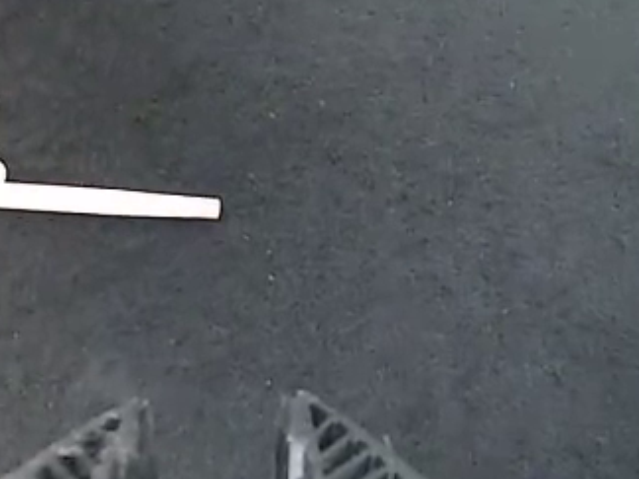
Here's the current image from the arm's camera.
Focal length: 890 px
1. Measure how far pixel x=263, y=93 and pixel x=34, y=273 are from each other.
A: 9 mm
B: 81 mm
C: 39 mm
D: 19 mm
B
2. What distance is pixel x=263, y=93 from the camera at?
A: 369 mm
B: 546 mm
C: 250 mm
C
3. Camera-to-pixel x=529, y=426 range?
A: 236 mm
B: 332 mm
A
4. Pixel x=466, y=46 from pixel x=284, y=387, distance?
A: 63 mm
B: 119 mm
B
5. What's the z-distance of pixel x=284, y=387 from the camera?
A: 420 mm
B: 222 mm
B
6. What's the distance to pixel x=466, y=46 from the camera position?
A: 529 mm
B: 274 mm
B
7. Let me know whether pixel x=34, y=273 is farther from the camera than 90 mm.
A: Yes
B: No
A
